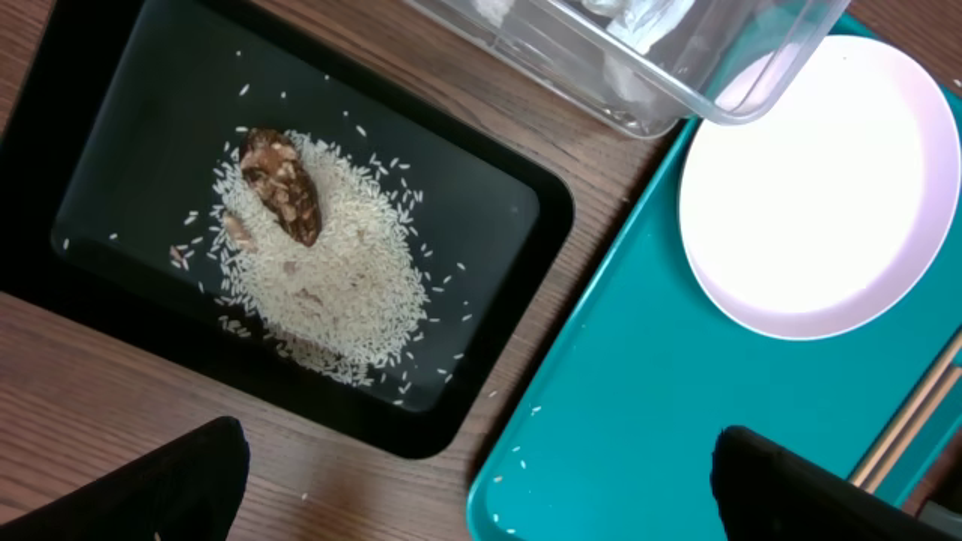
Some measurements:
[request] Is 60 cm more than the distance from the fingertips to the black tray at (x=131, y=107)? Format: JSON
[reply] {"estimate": true}
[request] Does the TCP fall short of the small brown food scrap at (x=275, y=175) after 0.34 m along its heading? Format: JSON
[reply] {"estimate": false}
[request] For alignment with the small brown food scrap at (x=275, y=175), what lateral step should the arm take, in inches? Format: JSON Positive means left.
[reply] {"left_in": 4.4}
